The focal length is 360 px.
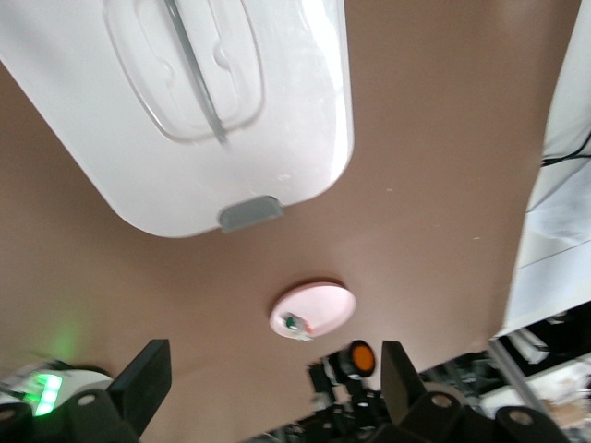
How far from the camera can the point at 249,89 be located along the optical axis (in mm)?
287

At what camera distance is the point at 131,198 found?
0.322 metres

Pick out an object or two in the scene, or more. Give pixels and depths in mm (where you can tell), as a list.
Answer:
- switch (358, 357)
- pink plate (319, 303): 761 mm

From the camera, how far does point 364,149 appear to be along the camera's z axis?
54.0 cm

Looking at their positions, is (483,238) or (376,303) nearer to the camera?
(483,238)

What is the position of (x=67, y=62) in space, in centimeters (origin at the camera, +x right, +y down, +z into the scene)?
(-15.9, -11.3, 24.5)

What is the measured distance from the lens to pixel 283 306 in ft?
2.408

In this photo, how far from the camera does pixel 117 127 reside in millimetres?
280

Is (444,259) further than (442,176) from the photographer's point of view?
Yes

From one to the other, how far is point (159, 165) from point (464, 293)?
33.72 inches

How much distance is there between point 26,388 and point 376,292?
73.3cm

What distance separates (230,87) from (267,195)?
11.1 cm

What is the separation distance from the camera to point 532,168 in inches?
26.23

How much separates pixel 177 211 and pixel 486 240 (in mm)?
690

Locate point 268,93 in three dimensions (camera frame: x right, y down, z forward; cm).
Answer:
(-2.5, -10.8, 29.2)

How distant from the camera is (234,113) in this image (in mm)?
296

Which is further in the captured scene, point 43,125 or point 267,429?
point 267,429

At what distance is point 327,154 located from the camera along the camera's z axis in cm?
34.2
